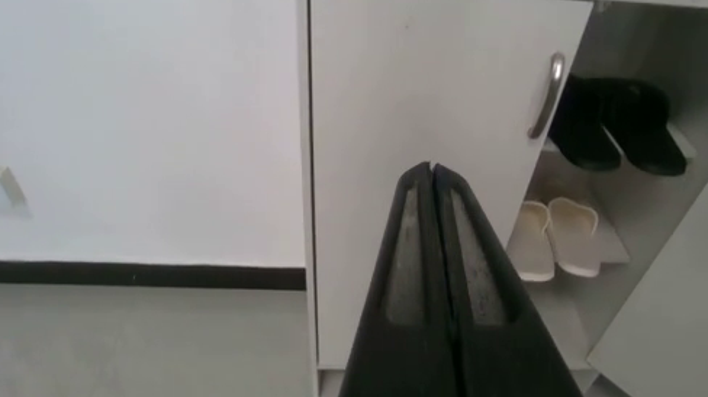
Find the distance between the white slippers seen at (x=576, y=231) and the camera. 30.9 in
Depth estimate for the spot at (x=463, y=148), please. 20.1 in
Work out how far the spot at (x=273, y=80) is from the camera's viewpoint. 30.9 in
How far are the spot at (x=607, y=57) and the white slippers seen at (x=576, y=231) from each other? 11.6 in
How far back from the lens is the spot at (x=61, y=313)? 41.7 in
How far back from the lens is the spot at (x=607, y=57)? 29.8 in
